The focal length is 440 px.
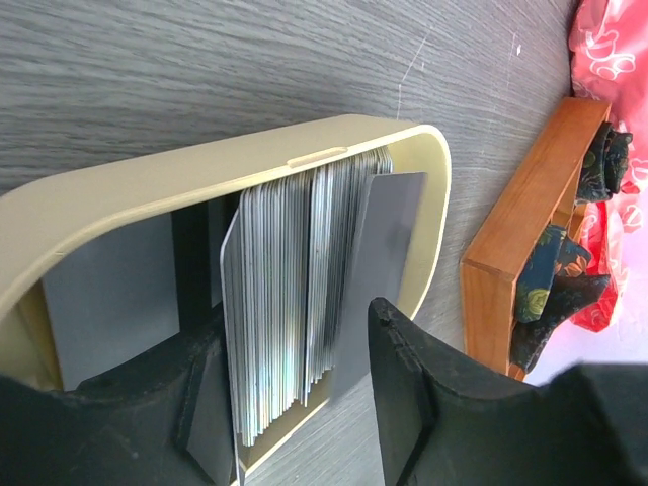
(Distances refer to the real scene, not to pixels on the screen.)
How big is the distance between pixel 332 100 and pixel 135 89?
0.293 ft

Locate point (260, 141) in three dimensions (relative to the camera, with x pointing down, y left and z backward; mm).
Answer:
(-31, 19, -132)

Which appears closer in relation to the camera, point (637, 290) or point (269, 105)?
point (269, 105)

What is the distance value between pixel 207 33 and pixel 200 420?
110 mm

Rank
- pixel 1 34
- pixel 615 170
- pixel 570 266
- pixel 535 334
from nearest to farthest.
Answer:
pixel 1 34, pixel 535 334, pixel 615 170, pixel 570 266

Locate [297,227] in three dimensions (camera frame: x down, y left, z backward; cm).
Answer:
(-0.5, 0.8, -13.3)

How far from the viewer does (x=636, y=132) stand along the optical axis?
1.570ft

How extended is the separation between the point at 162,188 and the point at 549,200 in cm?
39.5

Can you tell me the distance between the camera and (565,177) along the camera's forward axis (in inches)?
16.44

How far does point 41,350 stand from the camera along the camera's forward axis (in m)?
0.110

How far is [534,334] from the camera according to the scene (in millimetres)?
409

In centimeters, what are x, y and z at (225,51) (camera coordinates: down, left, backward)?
(-6.1, 3.1, -13.8)

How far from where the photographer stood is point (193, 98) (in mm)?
134

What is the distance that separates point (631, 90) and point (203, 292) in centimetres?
50.9

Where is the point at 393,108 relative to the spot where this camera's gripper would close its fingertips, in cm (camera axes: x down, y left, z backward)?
(-8.8, -4.1, -7.7)

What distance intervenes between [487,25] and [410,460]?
0.286 metres

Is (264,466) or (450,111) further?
(450,111)

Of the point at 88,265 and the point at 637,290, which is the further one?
the point at 637,290

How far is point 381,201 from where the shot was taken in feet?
0.522

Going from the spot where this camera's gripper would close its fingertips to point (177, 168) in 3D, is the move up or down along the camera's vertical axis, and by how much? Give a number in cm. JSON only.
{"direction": "up", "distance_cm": 3.7}

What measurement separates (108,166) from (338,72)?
0.110 meters

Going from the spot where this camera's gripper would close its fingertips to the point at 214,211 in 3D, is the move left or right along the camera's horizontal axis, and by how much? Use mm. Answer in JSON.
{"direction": "left", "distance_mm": 28}

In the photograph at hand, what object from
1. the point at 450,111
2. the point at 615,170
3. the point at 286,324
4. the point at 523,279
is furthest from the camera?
the point at 615,170

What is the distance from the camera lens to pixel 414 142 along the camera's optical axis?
0.179m

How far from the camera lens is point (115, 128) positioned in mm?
118

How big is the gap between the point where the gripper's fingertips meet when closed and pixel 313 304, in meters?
0.003

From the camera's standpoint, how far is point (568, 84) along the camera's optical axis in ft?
1.626
